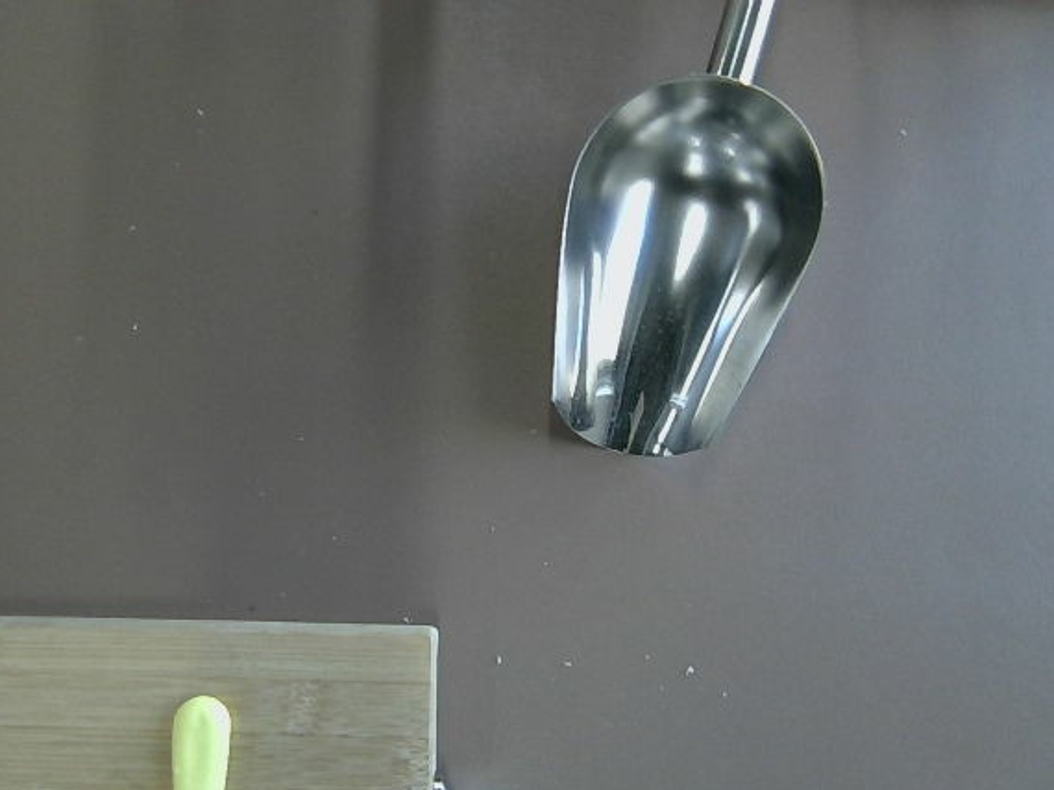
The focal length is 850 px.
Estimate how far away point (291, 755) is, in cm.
34.4
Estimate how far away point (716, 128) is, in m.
0.33
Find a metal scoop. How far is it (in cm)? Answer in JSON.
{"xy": [686, 280], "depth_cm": 33.6}
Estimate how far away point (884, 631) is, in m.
0.36
